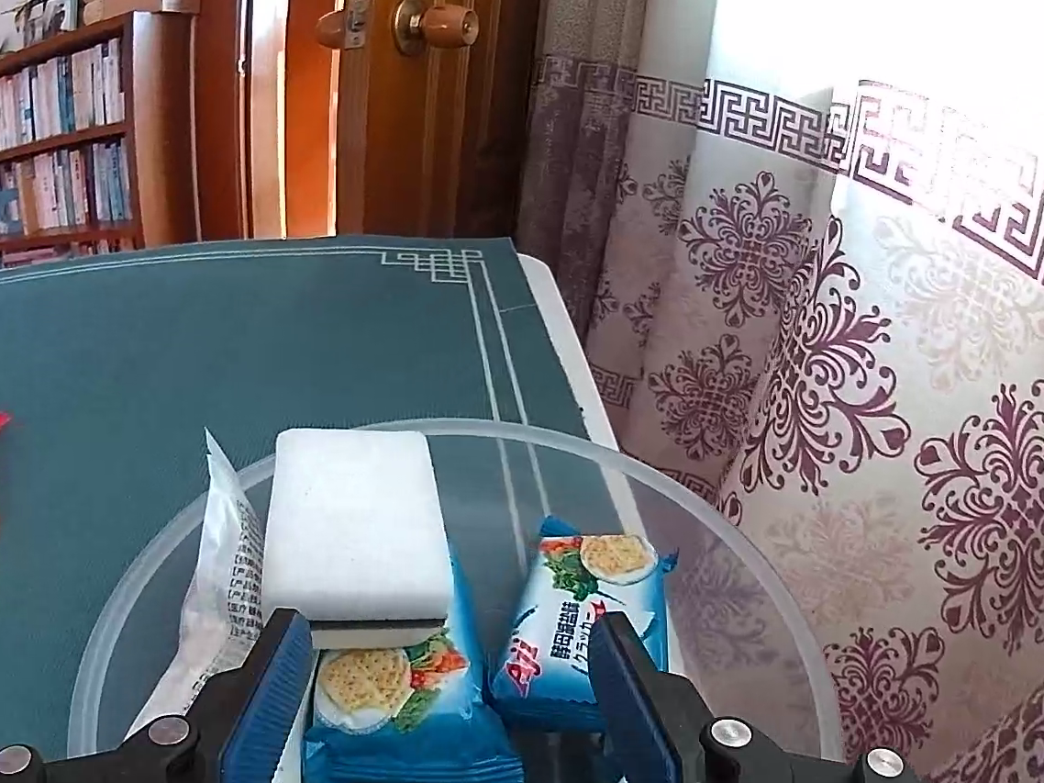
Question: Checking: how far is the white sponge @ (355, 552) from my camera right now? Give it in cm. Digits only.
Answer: 13.3

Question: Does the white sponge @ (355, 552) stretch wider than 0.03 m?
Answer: Yes

